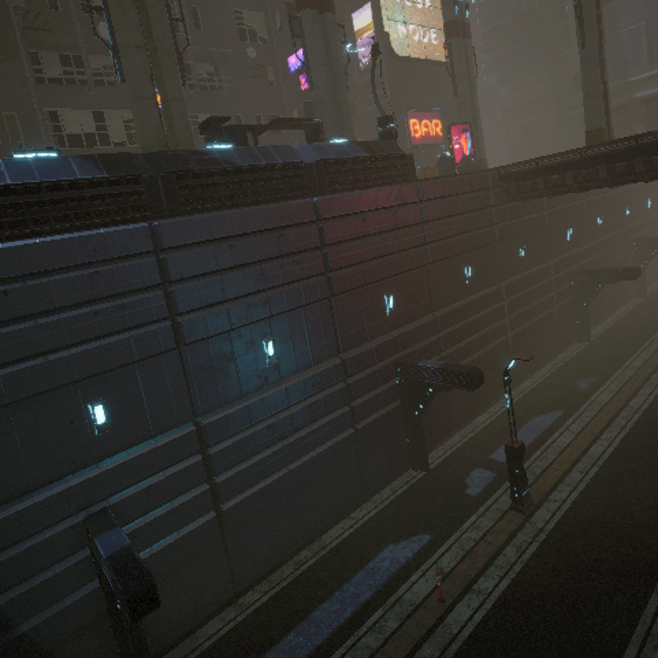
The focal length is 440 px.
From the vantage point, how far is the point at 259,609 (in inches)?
551

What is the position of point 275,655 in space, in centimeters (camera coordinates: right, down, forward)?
(-149, 866, 1251)

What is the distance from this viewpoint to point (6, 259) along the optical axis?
9.40 metres

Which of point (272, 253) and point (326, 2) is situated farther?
point (326, 2)

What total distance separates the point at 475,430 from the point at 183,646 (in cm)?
1489

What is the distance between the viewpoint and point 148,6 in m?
14.8

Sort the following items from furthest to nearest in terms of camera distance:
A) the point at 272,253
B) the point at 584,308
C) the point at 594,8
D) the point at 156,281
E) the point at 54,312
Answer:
the point at 584,308 → the point at 594,8 → the point at 272,253 → the point at 156,281 → the point at 54,312

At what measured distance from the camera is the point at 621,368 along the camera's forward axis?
2601 centimetres

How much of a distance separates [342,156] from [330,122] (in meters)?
5.54

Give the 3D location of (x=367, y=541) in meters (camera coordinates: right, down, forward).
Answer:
(1.25, 7.25, 16.10)

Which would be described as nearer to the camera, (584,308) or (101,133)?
(101,133)

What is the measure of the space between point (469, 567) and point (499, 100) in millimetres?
58738

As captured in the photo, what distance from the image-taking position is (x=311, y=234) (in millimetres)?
15249

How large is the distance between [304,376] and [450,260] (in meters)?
10.1

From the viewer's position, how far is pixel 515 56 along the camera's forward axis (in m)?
52.5

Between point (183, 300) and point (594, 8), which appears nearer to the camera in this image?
point (183, 300)

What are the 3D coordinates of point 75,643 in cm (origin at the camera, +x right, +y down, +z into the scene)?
(-646, 792, 1144)

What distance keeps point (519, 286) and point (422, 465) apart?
1207cm

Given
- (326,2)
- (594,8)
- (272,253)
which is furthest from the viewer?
(594,8)

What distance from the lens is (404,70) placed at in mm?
33357

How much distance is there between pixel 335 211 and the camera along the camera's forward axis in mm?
15938

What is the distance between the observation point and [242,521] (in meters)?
14.4

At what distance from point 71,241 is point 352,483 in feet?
43.2
